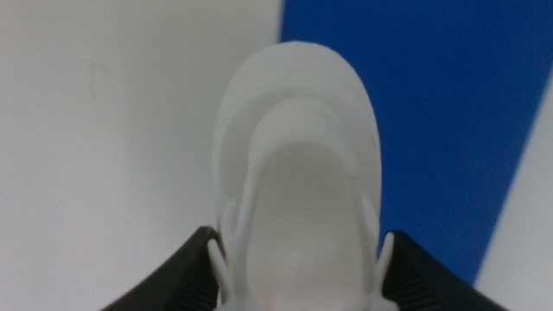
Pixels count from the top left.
I want to know the distance between the gripper fingertips and the shoe @ <296, 143>.

35 millimetres

